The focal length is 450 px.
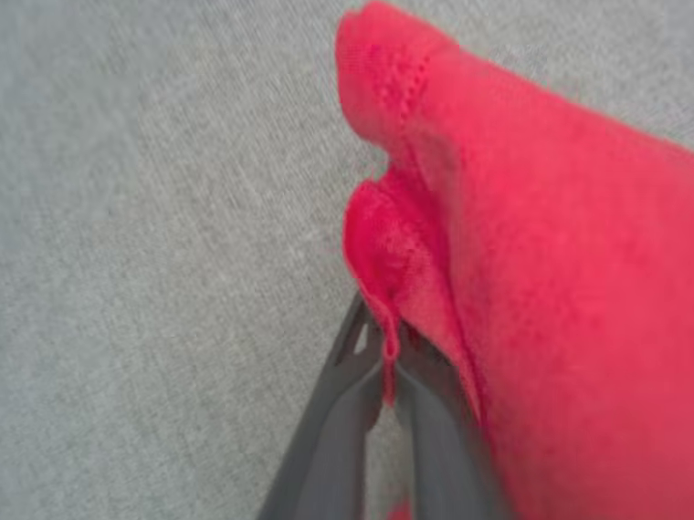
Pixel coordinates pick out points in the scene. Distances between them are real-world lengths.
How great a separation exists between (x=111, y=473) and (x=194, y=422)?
2.9 centimetres

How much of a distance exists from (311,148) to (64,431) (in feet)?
0.366

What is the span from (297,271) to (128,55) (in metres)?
0.098

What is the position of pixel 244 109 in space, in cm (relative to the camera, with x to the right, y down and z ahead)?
(-3.2, -4.7, 14.0)

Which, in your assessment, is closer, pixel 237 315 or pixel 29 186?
pixel 237 315

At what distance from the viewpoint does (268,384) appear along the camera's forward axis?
0.125 metres

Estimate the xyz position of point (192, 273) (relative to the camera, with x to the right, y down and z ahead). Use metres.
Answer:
(-0.046, 0.004, 0.135)

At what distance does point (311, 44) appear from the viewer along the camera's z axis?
139mm

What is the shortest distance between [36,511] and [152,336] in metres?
0.063

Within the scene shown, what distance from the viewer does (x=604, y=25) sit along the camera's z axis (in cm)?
12.2

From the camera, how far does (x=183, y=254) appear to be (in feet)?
0.450

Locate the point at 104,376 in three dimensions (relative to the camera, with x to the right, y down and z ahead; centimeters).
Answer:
(-7.2, 3.4, 13.6)

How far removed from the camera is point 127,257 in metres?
0.141

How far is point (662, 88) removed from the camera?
116mm

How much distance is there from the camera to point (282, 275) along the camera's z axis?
5.08 inches

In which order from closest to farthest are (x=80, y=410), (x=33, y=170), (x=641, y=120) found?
(x=641, y=120)
(x=80, y=410)
(x=33, y=170)

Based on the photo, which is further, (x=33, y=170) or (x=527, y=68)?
(x=33, y=170)

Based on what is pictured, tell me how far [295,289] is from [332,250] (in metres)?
0.015

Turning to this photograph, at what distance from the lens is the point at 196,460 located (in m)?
0.127

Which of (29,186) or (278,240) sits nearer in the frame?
(278,240)

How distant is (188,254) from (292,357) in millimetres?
45

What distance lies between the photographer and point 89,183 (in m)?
0.148

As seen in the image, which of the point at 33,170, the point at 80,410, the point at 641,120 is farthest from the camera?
the point at 33,170
